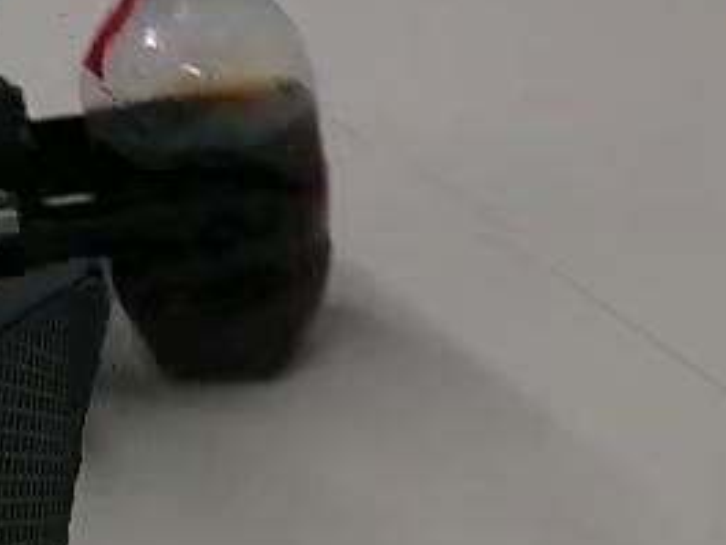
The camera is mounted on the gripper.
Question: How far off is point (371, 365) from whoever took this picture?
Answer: 0.357 meters.

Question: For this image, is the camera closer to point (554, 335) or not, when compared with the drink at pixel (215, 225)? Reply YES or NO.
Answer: NO.

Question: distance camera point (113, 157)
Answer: 0.296 meters.

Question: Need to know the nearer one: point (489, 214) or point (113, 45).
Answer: Point (113, 45).

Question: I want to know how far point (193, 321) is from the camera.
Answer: 0.326 meters.

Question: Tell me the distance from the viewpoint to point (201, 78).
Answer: 0.286 meters.

